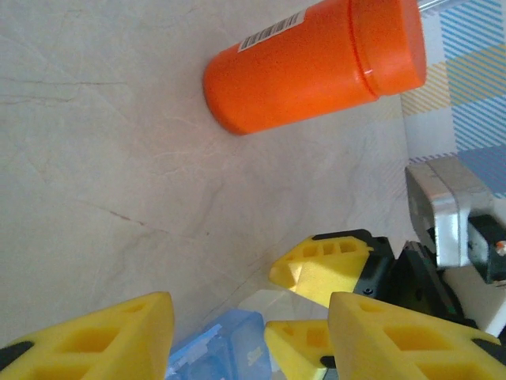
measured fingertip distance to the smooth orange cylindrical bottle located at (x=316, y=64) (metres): 0.11
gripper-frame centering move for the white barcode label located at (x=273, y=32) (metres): 0.01 to the right, 0.08 up
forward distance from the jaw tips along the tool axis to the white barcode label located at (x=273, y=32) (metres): 0.10
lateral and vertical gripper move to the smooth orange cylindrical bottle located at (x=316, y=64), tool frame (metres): 0.03 to the right, 0.06 up
